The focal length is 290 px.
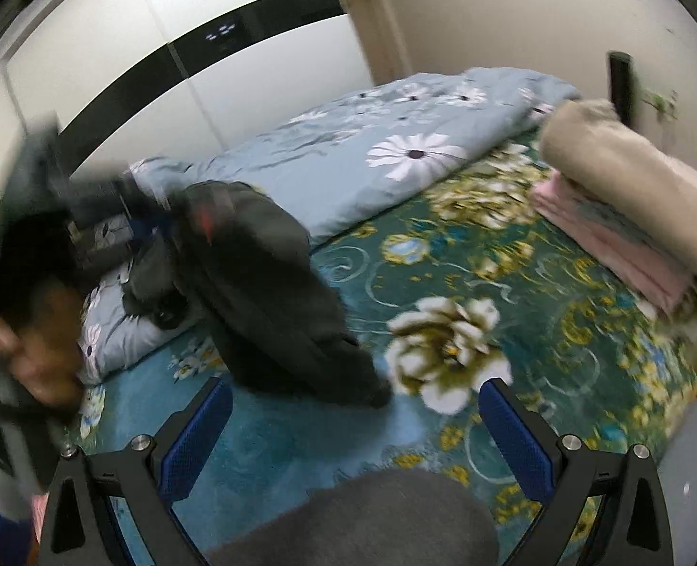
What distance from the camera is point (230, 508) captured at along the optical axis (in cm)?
26.6

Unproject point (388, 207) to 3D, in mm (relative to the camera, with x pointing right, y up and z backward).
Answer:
(77, 146, -549)

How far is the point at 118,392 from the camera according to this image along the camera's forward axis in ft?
1.576

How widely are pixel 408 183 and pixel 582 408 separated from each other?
1.576 feet

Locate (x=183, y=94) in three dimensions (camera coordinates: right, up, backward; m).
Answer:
(-0.930, 1.071, -1.206)

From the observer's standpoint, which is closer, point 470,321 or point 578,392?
point 578,392

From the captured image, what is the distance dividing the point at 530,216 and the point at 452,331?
259 mm

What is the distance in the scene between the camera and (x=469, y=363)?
306 millimetres

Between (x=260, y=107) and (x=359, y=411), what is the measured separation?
5.607 feet

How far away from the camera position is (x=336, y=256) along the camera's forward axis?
1.686 ft

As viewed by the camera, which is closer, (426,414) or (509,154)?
(426,414)

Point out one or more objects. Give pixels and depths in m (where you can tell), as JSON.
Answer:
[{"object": "light blue daisy-print duvet", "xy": [379, 158], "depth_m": 0.604}, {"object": "teal floral bedspread", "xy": [450, 273], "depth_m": 0.402}, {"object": "grey cloth", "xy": [355, 530]}]

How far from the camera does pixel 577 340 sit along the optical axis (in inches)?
10.43

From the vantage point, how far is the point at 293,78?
1.397 meters

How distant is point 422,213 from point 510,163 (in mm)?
262

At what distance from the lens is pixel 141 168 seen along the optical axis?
0.917 metres

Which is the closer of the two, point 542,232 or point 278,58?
point 542,232

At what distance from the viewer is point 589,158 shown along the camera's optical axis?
263mm
